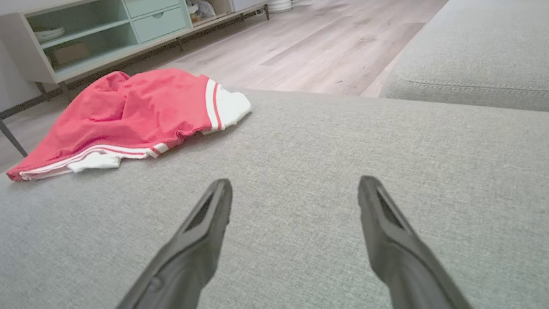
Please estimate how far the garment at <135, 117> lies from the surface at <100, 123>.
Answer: about 4.0cm
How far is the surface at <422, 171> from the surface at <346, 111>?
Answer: about 14.5cm
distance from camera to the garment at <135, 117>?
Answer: about 38.8cm
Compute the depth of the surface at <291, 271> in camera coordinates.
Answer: about 18.3cm
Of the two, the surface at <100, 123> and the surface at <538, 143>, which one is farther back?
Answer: the surface at <100, 123>
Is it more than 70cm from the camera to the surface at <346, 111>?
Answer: no
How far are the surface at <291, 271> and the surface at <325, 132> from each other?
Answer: about 16.2cm
